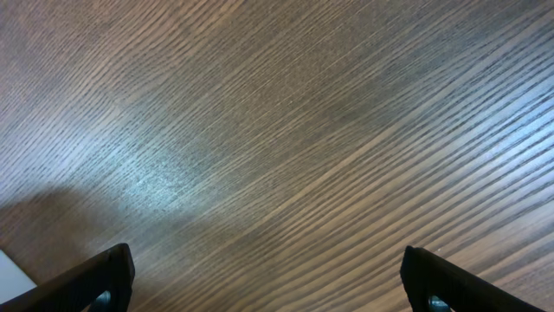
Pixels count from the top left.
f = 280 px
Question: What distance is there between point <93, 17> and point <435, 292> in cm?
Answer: 23.7 cm.

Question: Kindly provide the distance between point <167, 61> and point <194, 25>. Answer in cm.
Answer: 3.0 cm.

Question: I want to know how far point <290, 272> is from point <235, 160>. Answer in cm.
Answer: 9.8 cm.

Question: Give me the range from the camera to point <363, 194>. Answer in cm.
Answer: 19.8 cm.

